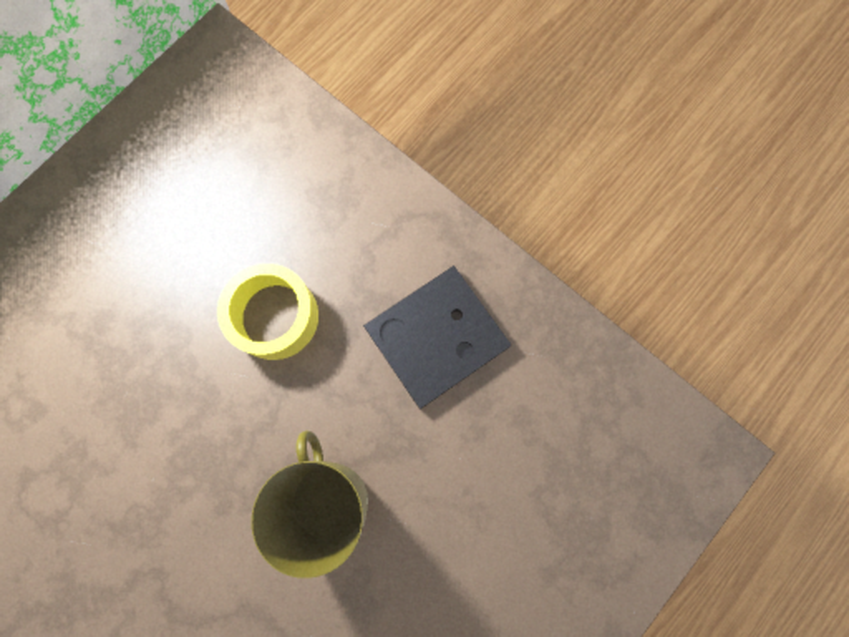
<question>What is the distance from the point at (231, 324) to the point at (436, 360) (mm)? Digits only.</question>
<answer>227</answer>
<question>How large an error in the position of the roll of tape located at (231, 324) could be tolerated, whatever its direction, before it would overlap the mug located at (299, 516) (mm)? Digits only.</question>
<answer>93</answer>
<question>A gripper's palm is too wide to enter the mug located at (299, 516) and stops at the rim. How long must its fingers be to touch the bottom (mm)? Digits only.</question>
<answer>125</answer>
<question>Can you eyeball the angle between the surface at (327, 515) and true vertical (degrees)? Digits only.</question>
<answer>90</answer>
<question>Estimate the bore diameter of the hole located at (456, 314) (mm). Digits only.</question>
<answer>14</answer>
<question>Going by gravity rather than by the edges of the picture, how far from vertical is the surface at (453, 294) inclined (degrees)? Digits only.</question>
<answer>90</answer>
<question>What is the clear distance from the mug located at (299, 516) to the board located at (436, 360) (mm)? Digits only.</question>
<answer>96</answer>
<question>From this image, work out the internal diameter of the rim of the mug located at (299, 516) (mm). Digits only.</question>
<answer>95</answer>
